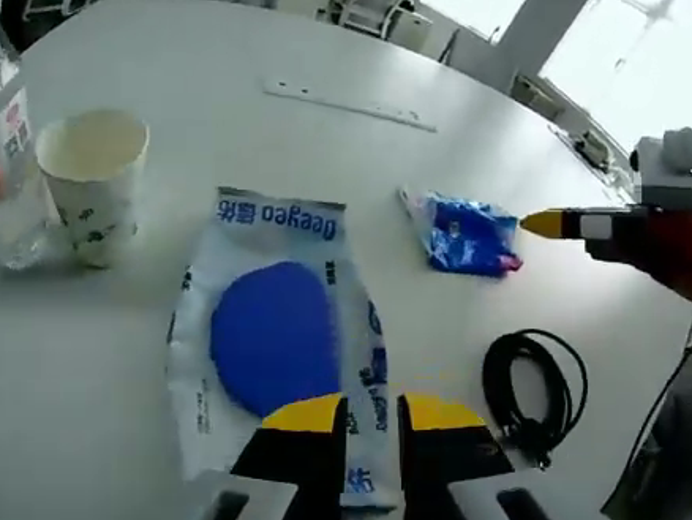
1. I'd like the distance from the camera to the spot at (427, 43). Use cm.
Depth: 316.6 centimetres.
2. distance camera the spot at (263, 22)
Use cm.
60.8 centimetres from the camera.
3. Depth reading at the spot at (577, 57)? Use cm.
Depth: 182.9 centimetres.
4. does the spot at (364, 54) sit closer to the lens than the spot at (501, 73) does
Return a boolean.
True
